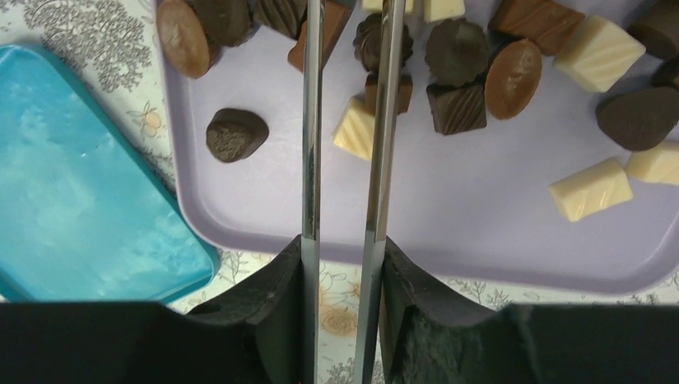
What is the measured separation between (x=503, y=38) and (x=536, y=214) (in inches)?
4.16

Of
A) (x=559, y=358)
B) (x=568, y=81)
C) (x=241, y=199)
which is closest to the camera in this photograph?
(x=559, y=358)

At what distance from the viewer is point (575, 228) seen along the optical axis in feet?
0.703

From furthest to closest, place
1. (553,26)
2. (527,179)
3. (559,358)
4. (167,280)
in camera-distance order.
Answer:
1. (167,280)
2. (527,179)
3. (553,26)
4. (559,358)

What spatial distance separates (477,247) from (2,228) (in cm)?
34.2

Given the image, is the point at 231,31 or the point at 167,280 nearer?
the point at 231,31

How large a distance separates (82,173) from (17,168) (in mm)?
47

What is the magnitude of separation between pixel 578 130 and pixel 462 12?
9.3cm

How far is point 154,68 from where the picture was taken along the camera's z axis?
0.669ft

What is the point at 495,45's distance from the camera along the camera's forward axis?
0.174 metres

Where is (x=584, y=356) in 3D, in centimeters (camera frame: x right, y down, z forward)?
(2.1, 1.4, 3.0)

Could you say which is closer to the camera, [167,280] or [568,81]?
[568,81]

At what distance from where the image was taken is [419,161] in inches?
8.15

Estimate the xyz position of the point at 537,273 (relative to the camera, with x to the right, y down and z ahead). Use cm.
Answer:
(13.0, 5.3, 23.0)

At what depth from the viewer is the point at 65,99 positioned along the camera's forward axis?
0.699ft

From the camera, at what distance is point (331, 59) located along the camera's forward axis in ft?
0.616

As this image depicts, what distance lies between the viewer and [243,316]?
64 mm

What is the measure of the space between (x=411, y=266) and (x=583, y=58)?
0.454 ft

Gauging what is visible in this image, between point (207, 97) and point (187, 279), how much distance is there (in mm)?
140

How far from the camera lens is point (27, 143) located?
0.230 metres

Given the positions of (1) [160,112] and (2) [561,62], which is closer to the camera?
(2) [561,62]

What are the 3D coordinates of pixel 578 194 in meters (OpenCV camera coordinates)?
(0.130, 0.001, 0.191)

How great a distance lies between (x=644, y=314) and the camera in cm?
3.2
